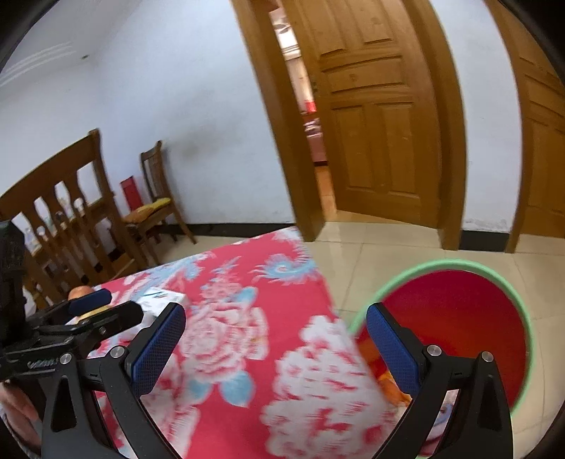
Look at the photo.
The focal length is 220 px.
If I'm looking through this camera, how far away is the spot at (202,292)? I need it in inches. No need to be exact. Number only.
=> 12
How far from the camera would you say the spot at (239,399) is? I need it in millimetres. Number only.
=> 157
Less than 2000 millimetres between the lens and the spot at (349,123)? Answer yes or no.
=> Yes.
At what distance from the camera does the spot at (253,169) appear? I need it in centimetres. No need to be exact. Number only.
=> 129
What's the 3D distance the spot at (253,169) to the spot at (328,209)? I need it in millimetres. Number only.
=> 728
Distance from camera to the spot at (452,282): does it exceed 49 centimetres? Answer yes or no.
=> No.
